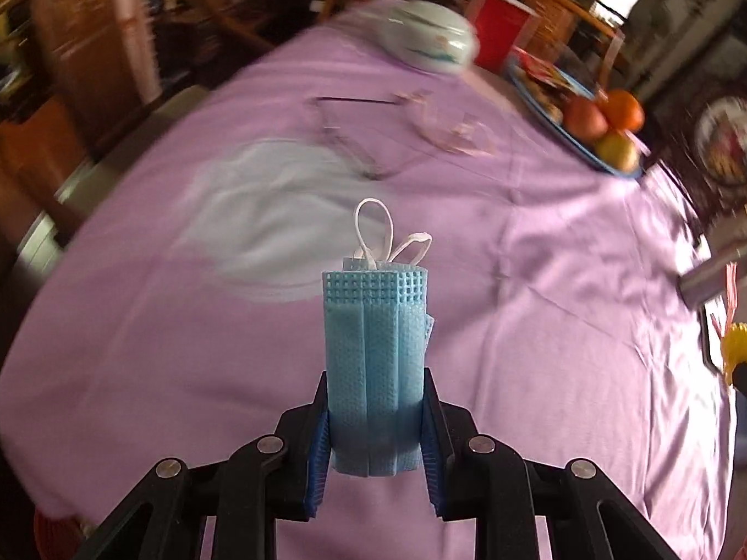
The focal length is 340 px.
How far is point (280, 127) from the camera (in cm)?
28.0
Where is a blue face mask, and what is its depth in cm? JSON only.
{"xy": [377, 324], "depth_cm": 9.8}
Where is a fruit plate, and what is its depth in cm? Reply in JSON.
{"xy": [512, 63], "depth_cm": 44.5}
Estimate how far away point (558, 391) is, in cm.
24.8
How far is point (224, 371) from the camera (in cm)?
19.0
